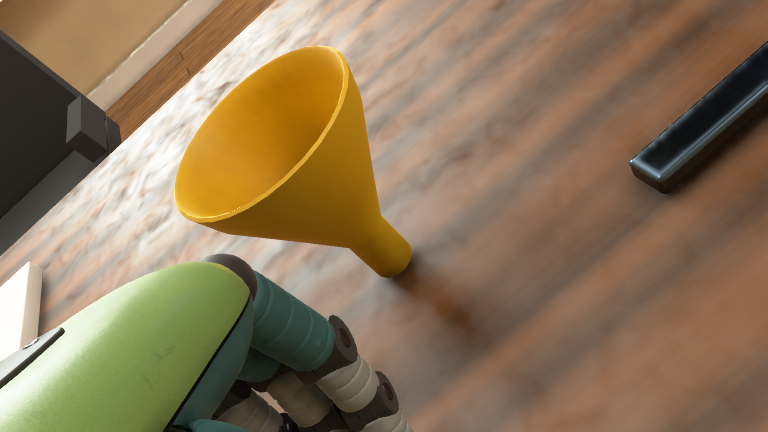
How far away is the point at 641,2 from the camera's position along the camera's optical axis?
0.355 meters

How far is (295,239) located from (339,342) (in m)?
0.117

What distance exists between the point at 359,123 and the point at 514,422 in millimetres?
146

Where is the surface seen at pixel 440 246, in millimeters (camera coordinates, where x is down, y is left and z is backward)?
(17, -32, -333)

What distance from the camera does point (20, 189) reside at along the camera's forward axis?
1775 mm

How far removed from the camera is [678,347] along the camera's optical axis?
0.763 feet

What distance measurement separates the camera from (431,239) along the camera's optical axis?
0.340 m

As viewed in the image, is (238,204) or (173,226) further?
(173,226)

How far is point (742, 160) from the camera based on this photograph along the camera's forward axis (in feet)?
0.860

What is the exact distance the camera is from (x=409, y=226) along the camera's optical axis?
35.6 centimetres

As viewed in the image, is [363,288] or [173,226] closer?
[363,288]

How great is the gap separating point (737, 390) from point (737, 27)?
0.635 ft

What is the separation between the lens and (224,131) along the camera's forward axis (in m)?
0.311

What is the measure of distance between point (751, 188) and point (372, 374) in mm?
187

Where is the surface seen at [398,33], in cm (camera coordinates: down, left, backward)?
(-15.4, -1.2, -49.6)

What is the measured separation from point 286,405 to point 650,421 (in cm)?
13.8

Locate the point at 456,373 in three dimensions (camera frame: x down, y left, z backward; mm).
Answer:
(75, -35, -281)

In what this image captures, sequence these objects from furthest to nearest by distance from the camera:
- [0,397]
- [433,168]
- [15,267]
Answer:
[15,267], [433,168], [0,397]

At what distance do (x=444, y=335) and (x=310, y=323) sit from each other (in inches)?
5.88

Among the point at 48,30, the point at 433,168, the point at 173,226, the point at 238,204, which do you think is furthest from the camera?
the point at 48,30

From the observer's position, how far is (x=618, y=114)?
1.036 feet

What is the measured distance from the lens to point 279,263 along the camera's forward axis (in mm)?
407

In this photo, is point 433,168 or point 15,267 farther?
point 15,267
